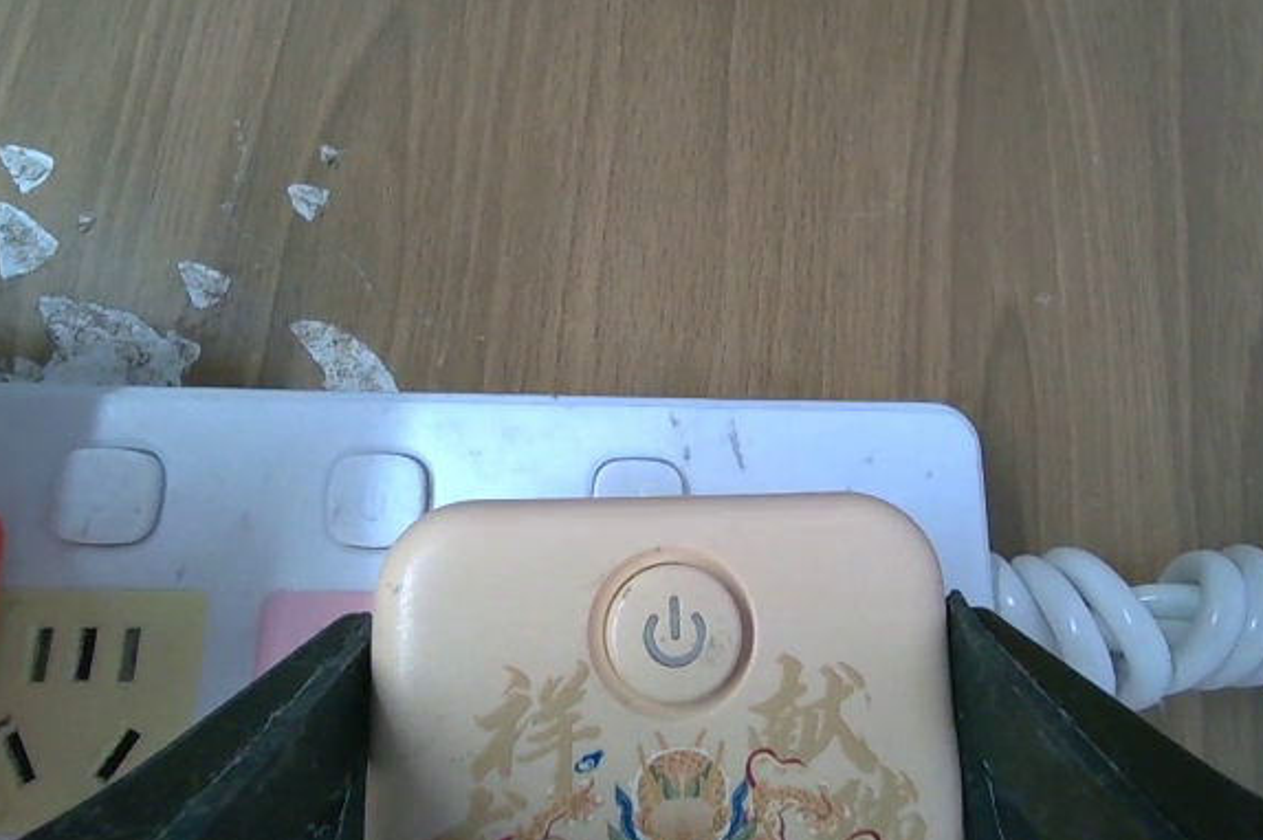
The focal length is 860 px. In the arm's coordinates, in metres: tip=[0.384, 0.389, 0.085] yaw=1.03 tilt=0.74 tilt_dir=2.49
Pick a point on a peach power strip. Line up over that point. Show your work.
Peach power strip: pixel (661, 693)
Where the gripper would land: (667, 661)
Gap right in the picture ≈ -0.003 m
Gap up in the picture ≈ -0.002 m
Picture right, in the arm's axes = (cos(yaw), sin(yaw)) = (cos(1.03), sin(1.03)) = (0.515, 0.857)
Picture up, in the arm's axes = (-sin(yaw), cos(yaw)) = (-0.857, 0.515)
Move = gap right × picture right + gap up × picture up = -0.003 × (0.515, 0.857) + (-0.002) × (-0.857, 0.515) = (0.000, -0.004) m
New position = tip + move = (0.384, 0.389) + (0.000, -0.004) = (0.384, 0.385) m
Distance to move = √(0.000² + (-0.004)²) = 0.004 m
Lined up to begin with (within 0.02 m)? 0.004 < 0.02, so yes
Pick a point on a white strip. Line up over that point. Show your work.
White strip: pixel (485, 473)
Where the gripper would land: (667, 661)
Gap right in the picture ≈ -0.026 m
Gap up in the picture ≈ 0.028 m
Picture right, in the arm's axes = (cos(yaw), sin(yaw)) = (cos(1.03), sin(1.03)) = (0.515, 0.857)
Picture up, in the arm's axes = (-sin(yaw), cos(yaw)) = (-0.857, 0.515)
Move = gap right × picture right + gap up × picture up = -0.026 × (0.515, 0.857) + 0.028 × (-0.857, 0.515) = (-0.037, -0.008) m
New position = tip + move = (0.384, 0.389) + (-0.037, -0.008) = (0.347, 0.381) m
Distance to move = √((-0.037)² + (-0.008)²) = 0.038 m
Lined up to begin with (within 0.02 m)? 0.038 ≥ 0.02, so no
